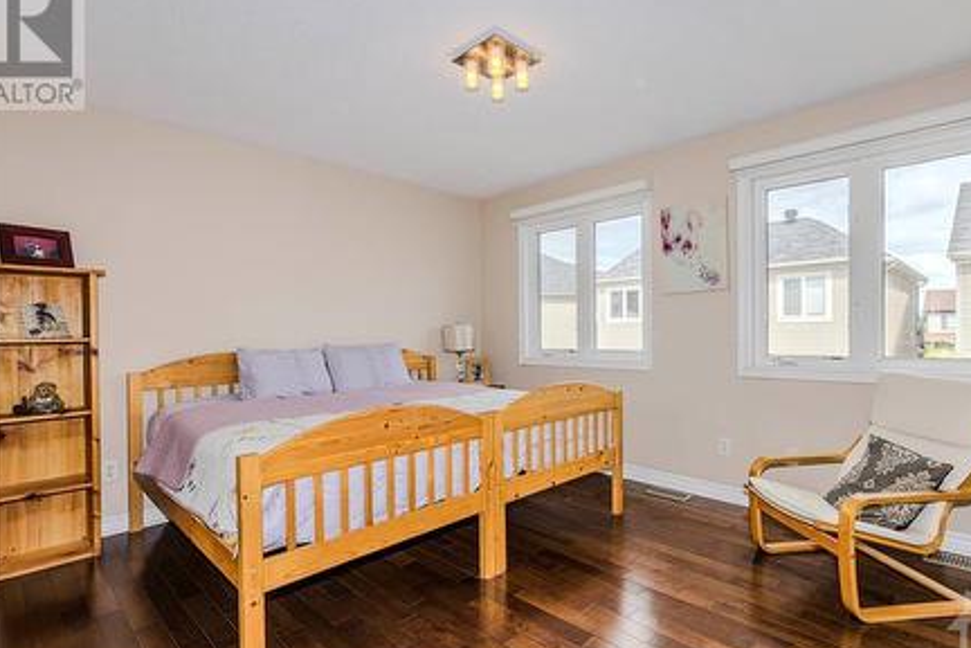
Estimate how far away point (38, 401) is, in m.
2.67
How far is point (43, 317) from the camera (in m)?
2.74
